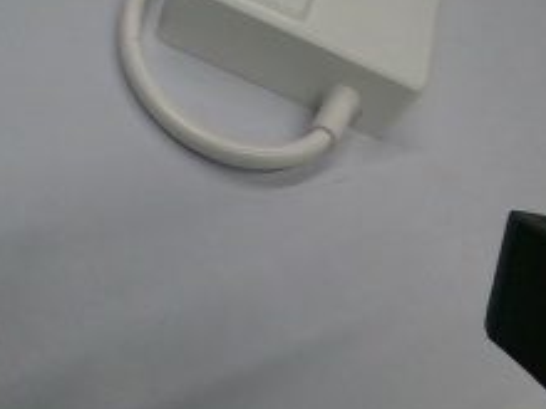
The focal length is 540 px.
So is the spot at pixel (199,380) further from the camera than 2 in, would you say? Yes
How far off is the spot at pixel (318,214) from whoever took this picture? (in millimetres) I'd estimate 165 mm.
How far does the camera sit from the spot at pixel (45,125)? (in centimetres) The camera is 14.7 cm from the spot at pixel (45,125).
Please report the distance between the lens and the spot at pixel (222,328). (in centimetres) It's about 13.5 cm away.
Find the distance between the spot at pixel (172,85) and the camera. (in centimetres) Somewhere near 17.1 cm.
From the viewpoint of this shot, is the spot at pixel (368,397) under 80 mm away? No
